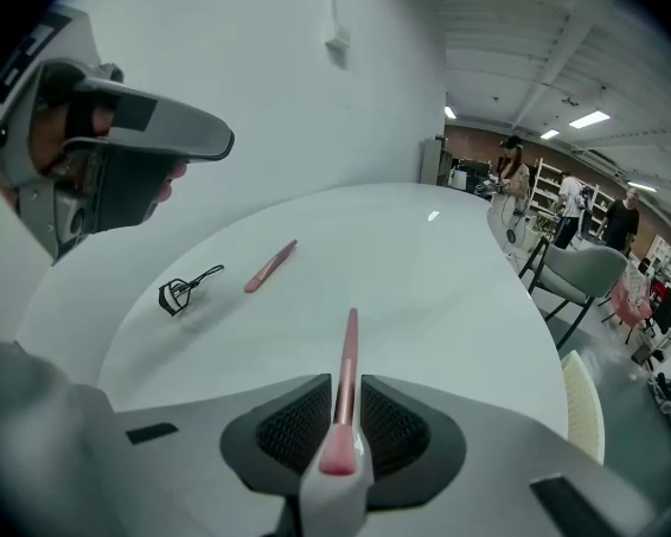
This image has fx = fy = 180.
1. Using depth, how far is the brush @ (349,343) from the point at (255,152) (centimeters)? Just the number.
51.4
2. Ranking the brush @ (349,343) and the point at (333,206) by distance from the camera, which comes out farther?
point at (333,206)
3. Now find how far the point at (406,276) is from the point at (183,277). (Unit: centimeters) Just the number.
31.8
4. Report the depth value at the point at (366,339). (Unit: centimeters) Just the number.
13.7
